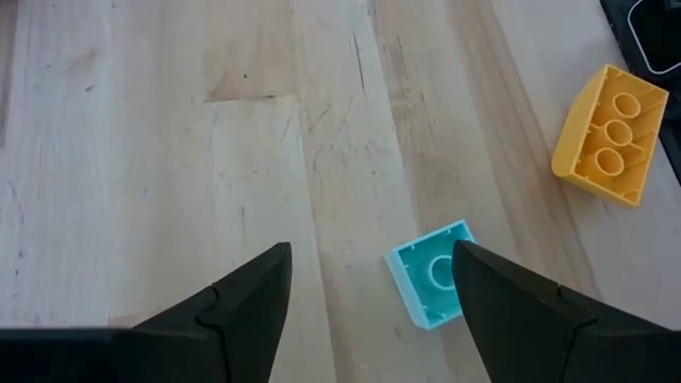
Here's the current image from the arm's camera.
From the camera's view, which way should the gripper move to get away from the orange block seen at <611, 128>: left or right?
left

If the arm carries something sideways from the small turquoise plastic block seen at <419, 261> to the orange block seen at <611, 128>, which direction does it move across the picture, right or left?
right

If objects were handed over in order from the top of the image to the bottom, which of the orange block seen at <611, 128> or the small turquoise plastic block seen at <419, 261> would be handed over last?
the small turquoise plastic block

If the photo is cropped starting at the lower edge, would the orange block seen at <611, 128> be removed before the small turquoise plastic block seen at <419, 261>?
no

